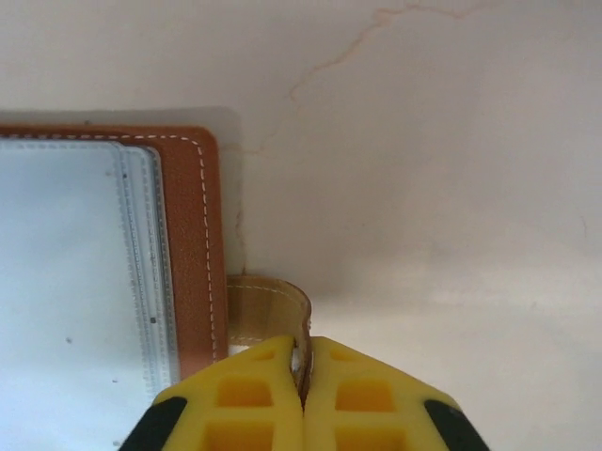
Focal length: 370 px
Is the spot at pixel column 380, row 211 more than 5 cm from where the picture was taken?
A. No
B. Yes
B.
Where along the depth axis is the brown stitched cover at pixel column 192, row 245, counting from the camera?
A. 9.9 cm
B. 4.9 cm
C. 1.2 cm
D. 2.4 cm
A.
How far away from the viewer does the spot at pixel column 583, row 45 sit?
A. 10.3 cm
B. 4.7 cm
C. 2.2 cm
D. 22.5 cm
A.
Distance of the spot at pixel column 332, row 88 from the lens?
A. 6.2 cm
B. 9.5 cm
B.
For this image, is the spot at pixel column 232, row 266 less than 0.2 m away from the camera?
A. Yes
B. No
A.
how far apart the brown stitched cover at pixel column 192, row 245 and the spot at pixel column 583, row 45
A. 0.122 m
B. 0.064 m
A.
